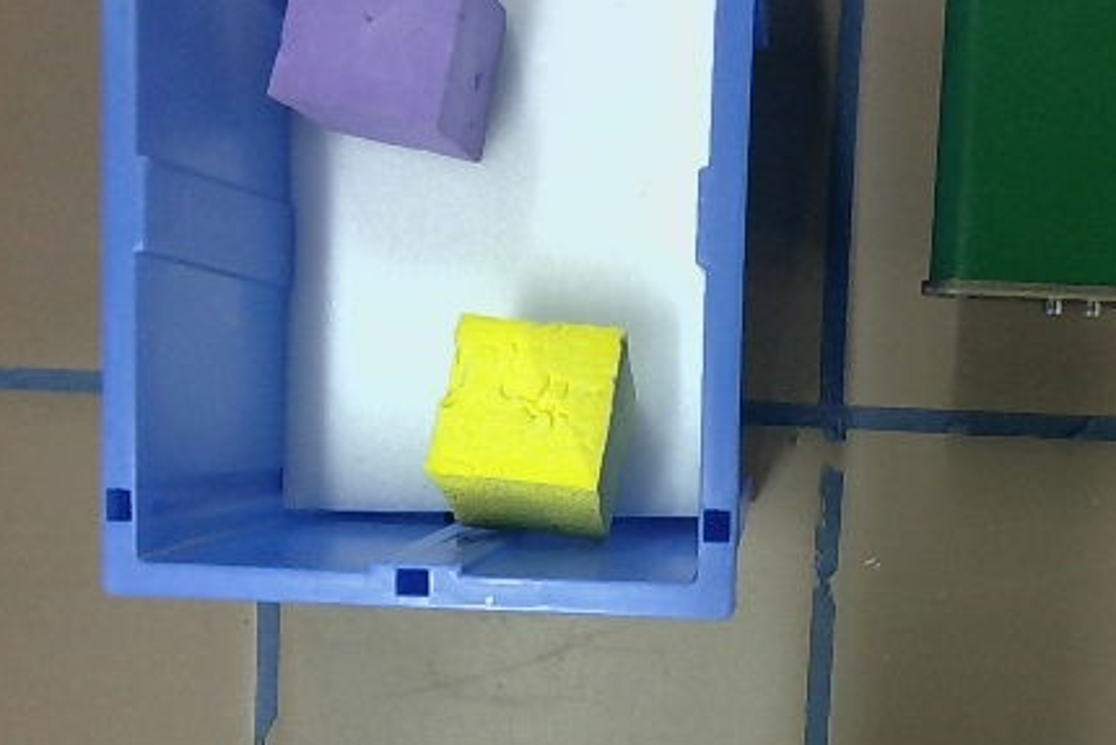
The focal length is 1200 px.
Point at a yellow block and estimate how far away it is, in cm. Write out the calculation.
Pixel: (530, 424)
Opposite edges: (516, 528), (537, 324)
Size in pixels = sqrt((537 - 516)^2 + (528 - 324)^2) = 205 px
Actual size: about 7.5 cm
Distance = focal length * actual size / size in pixels = 1200 * 7.5 / 205 = 43.9 cm
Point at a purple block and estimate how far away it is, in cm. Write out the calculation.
Pixel: (388, 48)
Opposite edges: (284, 24), (500, 67)
Size in pixels = sqrt((500 - 284)^2 + (67 - 24)^2) = 220 px
Actual size: about 8.0 cm
Distance = focal length * actual size / size in pixels = 1200 * 8.0 / 220 = 43.6 cm
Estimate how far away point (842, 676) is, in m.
0.513
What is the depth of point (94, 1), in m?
0.511
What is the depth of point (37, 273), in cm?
52.2
